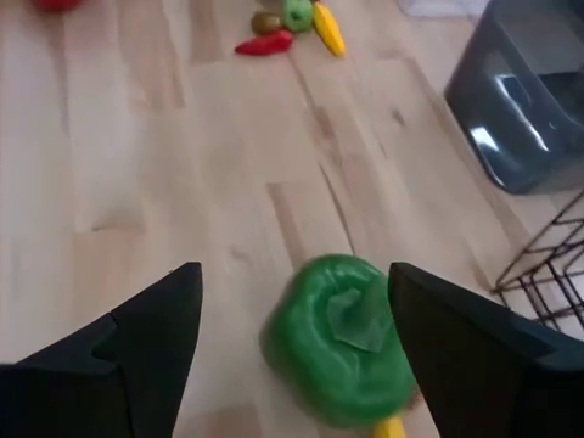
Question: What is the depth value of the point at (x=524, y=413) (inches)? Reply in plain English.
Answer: The estimated depth of the point at (x=524, y=413) from the camera is 2.5 inches.

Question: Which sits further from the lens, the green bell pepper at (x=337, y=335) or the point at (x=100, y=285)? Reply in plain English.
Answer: Between the green bell pepper at (x=337, y=335) and the point at (x=100, y=285), the one that lies farther from the camera is the point at (x=100, y=285).

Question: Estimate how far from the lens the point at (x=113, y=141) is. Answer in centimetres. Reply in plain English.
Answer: The distance from the camera to the point at (x=113, y=141) is 28.1 centimetres.

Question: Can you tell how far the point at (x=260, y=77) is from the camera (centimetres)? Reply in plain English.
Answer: The camera is separated from the point at (x=260, y=77) by 33.6 centimetres.

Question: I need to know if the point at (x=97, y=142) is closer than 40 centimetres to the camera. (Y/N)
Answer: Y

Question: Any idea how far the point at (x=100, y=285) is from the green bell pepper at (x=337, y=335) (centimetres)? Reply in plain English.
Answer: Going straight from the point at (x=100, y=285) to the green bell pepper at (x=337, y=335) covers 14.9 centimetres.

